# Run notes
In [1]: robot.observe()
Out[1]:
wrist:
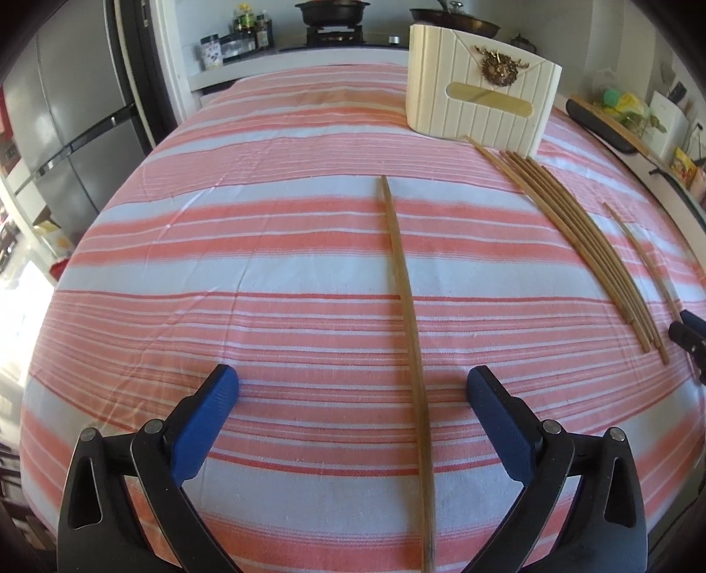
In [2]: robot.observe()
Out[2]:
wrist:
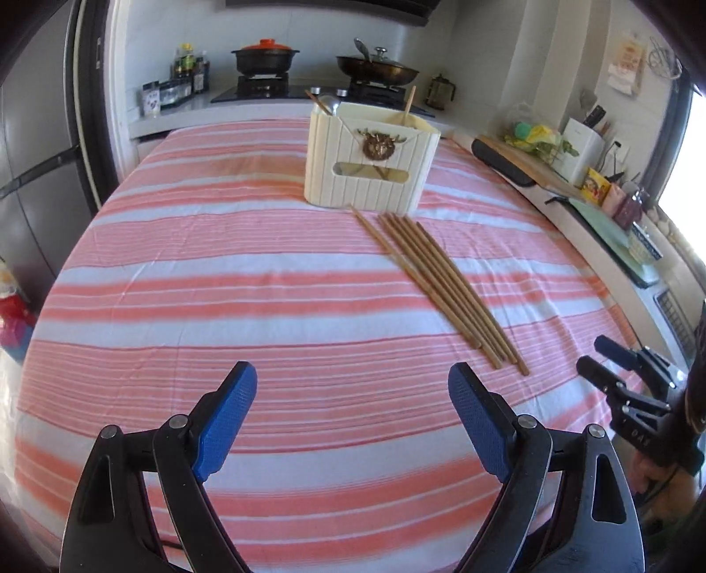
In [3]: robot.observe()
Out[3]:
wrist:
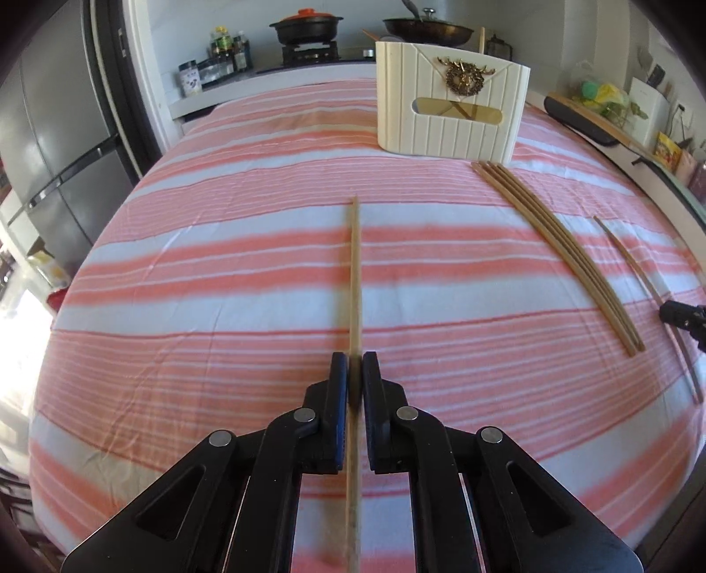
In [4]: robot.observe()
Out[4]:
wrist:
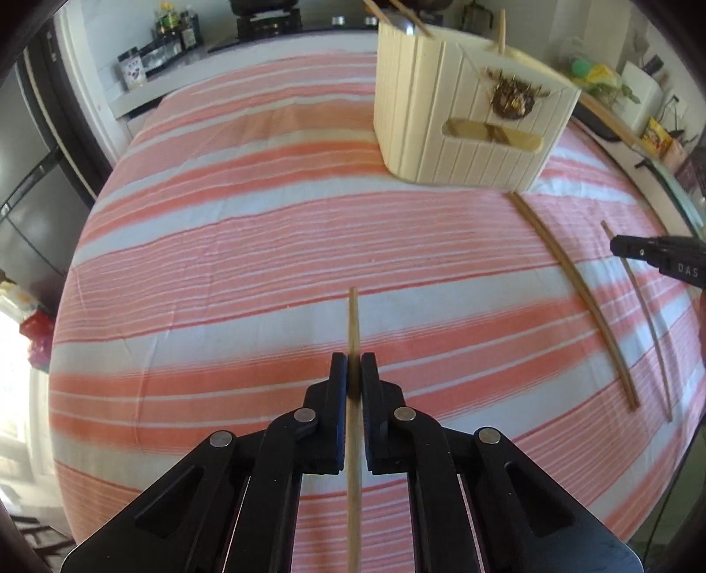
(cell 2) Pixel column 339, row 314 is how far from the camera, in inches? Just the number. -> 9.2
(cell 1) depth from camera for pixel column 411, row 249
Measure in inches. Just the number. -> 5.9
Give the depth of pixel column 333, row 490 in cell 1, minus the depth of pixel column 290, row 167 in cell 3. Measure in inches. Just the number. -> -6.5
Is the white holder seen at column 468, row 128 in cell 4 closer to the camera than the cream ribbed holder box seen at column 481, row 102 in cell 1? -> yes
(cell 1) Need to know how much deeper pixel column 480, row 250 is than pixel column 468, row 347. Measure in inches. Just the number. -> 1.3
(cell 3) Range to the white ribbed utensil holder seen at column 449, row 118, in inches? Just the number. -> 8.6
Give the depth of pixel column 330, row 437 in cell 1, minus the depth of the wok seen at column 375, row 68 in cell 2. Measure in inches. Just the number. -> -23.5
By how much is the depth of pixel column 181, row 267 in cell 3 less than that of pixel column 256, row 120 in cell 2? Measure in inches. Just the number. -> 16.9
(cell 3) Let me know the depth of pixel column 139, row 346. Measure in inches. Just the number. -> 5.2
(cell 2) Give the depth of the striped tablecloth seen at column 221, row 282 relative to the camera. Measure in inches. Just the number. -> 9.2
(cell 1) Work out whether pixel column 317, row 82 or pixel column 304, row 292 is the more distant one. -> pixel column 317, row 82
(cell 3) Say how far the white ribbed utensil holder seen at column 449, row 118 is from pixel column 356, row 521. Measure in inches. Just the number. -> 12.3
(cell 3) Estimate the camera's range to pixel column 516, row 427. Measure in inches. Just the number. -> 3.9
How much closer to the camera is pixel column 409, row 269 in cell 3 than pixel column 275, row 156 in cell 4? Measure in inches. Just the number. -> 2.4
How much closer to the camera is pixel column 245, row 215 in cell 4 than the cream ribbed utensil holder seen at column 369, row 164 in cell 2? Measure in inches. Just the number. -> 4.4
